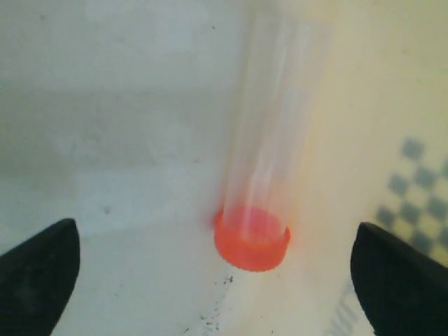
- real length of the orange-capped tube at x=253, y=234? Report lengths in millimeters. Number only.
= 102
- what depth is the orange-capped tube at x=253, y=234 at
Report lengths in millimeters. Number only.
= 154
